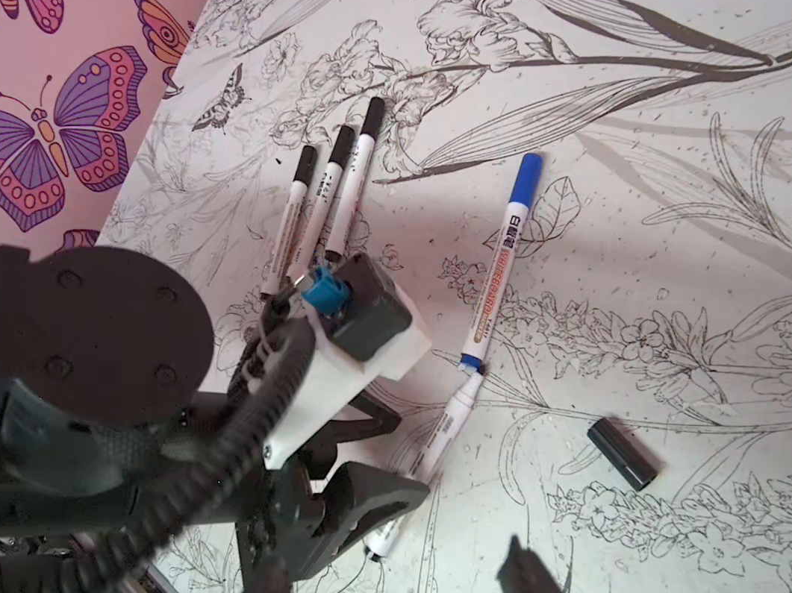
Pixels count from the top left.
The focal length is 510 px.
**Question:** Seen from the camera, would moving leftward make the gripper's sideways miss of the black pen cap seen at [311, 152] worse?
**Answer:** No

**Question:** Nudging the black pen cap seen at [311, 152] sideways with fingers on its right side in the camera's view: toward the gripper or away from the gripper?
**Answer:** Away from the gripper

